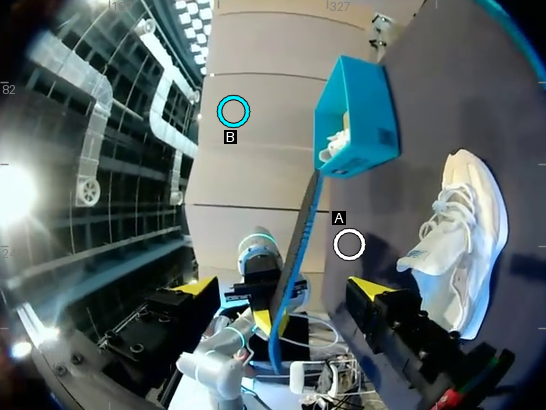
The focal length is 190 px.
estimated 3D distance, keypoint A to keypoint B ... 1.73 m
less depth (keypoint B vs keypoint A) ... keypoint A
